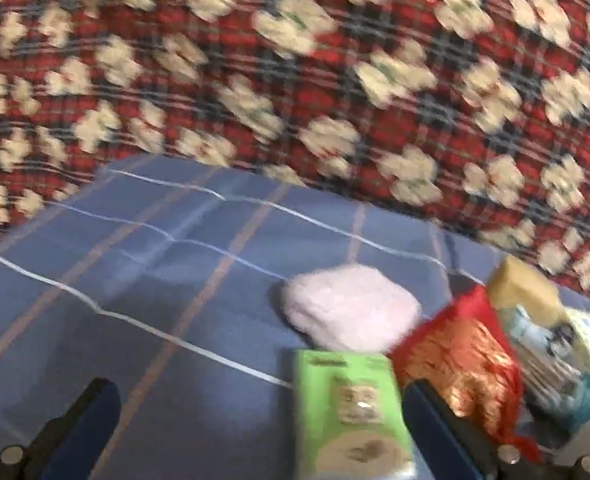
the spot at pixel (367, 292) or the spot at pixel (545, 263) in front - The spot at pixel (367, 292)
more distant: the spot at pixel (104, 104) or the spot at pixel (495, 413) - The spot at pixel (104, 104)
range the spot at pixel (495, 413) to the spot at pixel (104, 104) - 53.9 cm
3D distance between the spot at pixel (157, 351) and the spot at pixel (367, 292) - 12.6 cm
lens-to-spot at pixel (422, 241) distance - 35.3 cm
